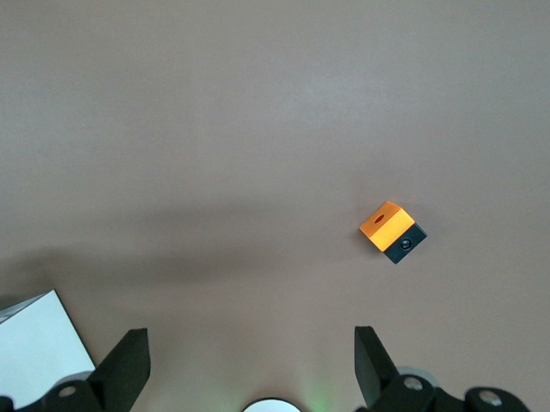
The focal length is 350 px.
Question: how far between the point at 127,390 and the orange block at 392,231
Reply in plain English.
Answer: ~50 centimetres

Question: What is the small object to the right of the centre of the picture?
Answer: An orange and dark block

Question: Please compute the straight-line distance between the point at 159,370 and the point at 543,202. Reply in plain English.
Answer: ~79 centimetres

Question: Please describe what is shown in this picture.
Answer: A small orange and dark block rests on a plain greyish surface, with a white box-like object at the lower left, a white rounded object at the bottom edge, and two black gripper fingers in the foreground.

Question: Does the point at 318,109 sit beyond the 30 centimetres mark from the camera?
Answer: Yes

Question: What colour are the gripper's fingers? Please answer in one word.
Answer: Black

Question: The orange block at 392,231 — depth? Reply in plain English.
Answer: The orange block at 392,231 sits about 56 centimetres away.

